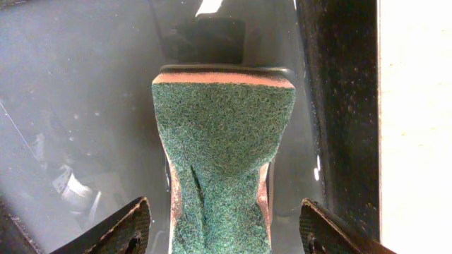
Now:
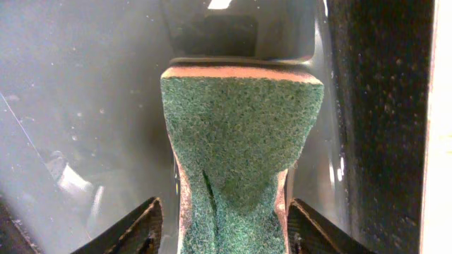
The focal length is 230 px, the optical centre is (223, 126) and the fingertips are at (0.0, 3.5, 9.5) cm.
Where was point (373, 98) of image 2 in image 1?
[339, 100]
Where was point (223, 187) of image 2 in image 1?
[209, 181]
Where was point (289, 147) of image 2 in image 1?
[267, 143]
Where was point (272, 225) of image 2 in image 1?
[255, 215]
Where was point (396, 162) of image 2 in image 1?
[359, 155]
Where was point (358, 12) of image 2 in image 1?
[324, 25]
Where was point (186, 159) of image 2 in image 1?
[175, 155]
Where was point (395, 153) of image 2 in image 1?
[358, 147]
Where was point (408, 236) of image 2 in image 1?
[371, 220]
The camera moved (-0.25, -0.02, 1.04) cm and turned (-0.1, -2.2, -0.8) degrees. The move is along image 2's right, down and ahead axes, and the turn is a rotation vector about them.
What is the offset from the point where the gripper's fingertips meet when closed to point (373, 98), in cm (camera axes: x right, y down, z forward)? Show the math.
Match in image 1: (339, 100)
Lens distortion: small
Corrected for the turn = (339, 100) rotated by (0.1, 2.2, 0.8) degrees = (351, 101)
Shift in x = 351 - 373 = -22 px
Pixels from centre = 351 - 223 = 128 px
Depth = (focal length · move right - pixels from centre · move ahead) / shift = (230 · (-0.25) - 128 · 1.04) / (-22) = (-57.5 - 133.12) / (-22) = -190.62 / (-22) = 8.7 cm
Right of the camera = (x - centre x) · depth / focal length = (373 - 223) · 8.7 / 230 = 5.7 cm
Down from the camera = (y - centre y) · depth / focal length = (98 - 126) · 8.7 / 230 = -1.1 cm
Offset = (right, down, depth) - fingertips = (5.7, -1.1, 8.7) - (0.0, 3.5, 9.5) = (5.7, -4.6, -0.8) cm
Would closing now pinch that exact spot? no
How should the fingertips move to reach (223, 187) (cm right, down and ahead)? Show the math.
Match in image 1: (209, 181)
Lens distortion: small
Corrected for the turn = (209, 181) rotated by (0.1, 2.2, 0.8) degrees = (217, 180)
Shift in y = 180 - 187 = -7 px, too small to triangulate
Depth ≈ 8.5 cm
Right of the camera = (x - centre x) · depth / focal length = (223 - 223) · 8.5 / 230 = 0.0 cm
Down from the camera = (y - centre y) · depth / focal length = (187 - 126) · 8.5 / 230 = 2.3 cm
Offset = (right, down, depth) - fingertips = (0.0, 2.3, 8.5) - (0.0, 3.5, 9.5) = (0.0, -1.2, -1.0) cm
Would closing now pinch that exact spot? maybe
